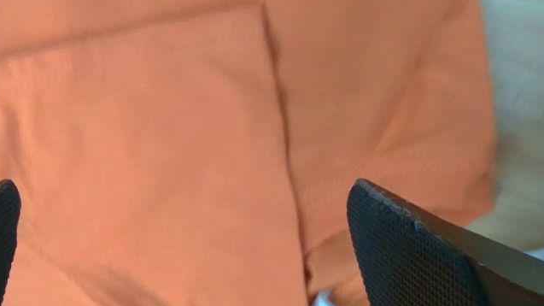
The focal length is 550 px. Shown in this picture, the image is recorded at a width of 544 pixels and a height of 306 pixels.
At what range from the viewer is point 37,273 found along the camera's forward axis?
0.31 metres

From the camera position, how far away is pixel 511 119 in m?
0.25

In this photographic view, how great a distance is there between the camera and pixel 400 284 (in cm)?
12.0

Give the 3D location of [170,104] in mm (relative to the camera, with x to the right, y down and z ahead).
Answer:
(-50, -24, 267)

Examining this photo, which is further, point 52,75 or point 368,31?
point 52,75

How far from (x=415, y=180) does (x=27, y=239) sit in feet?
0.69

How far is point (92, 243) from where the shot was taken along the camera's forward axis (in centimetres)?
29.6

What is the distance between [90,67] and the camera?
0.27 m

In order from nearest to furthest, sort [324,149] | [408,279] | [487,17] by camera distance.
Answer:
[408,279] → [487,17] → [324,149]

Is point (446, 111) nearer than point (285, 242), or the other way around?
point (446, 111)

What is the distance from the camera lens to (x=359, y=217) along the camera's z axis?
147 mm

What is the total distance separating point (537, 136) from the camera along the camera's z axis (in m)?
0.26

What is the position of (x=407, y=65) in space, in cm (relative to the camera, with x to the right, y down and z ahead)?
(5.8, -3.9, 25.0)

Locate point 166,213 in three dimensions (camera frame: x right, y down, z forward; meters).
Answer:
(-0.055, 0.031, 0.286)

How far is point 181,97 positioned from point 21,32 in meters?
0.09

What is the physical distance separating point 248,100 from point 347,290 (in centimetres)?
10.8

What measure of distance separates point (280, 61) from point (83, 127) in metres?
0.11

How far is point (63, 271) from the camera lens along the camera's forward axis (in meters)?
0.30

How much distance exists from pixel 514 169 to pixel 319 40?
0.337ft

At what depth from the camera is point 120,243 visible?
294 mm

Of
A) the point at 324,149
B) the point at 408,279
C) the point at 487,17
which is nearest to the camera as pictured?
the point at 408,279

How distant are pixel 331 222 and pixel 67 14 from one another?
16.5 cm
